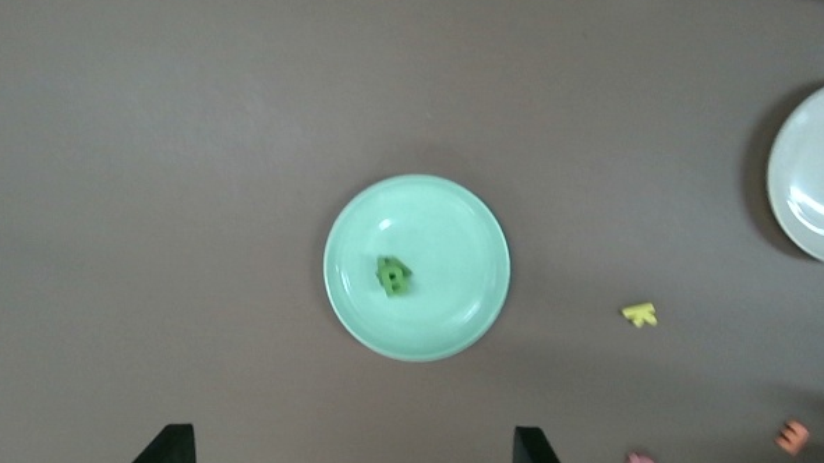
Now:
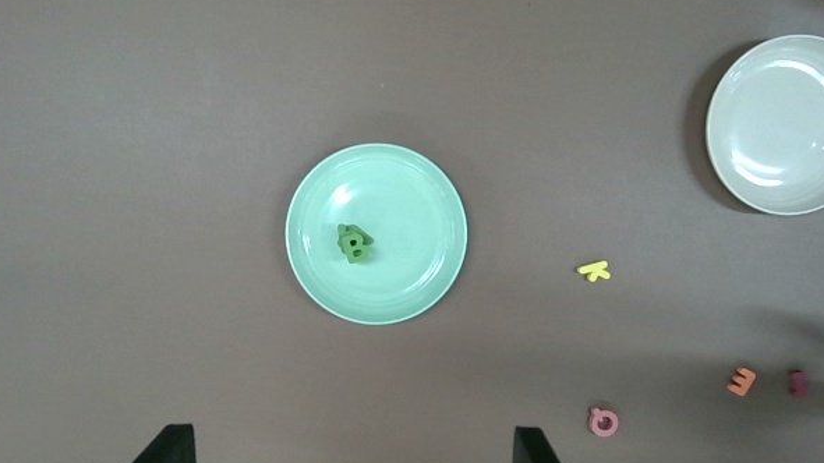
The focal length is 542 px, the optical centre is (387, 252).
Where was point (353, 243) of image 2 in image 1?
[392, 276]
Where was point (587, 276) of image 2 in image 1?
[632, 320]
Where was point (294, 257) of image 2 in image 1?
[331, 285]
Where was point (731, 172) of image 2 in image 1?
[791, 217]
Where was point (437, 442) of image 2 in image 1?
out of view
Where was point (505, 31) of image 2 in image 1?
[559, 63]
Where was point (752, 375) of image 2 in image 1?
[803, 431]
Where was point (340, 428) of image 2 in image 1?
[369, 461]
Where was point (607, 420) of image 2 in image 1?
out of view
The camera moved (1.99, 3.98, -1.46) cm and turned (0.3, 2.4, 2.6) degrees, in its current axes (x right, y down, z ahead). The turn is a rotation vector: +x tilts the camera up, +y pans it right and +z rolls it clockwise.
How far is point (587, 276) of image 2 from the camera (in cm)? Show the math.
Same point in image 1: (632, 320)
Lens distortion: small
Without the rotation = (632, 320) rotated by (-0.3, -2.4, -2.6) degrees = (608, 311)
Shift in y = 311 - 276 = 35 px
Pixels from centre = 311 - 252 = 59 px
Depth = (focal length * move down - pixels from centre * move ahead) / shift = (542 * 3.98 - 59 * (-1.46)) / 35 = (2157.16 - (-86.14)) / 35 = 2243.3 / 35 = 64.1 cm
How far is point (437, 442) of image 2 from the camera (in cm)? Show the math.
Same point in image 1: out of view, so can't triangulate
Estimated depth ≈ 64.8 cm
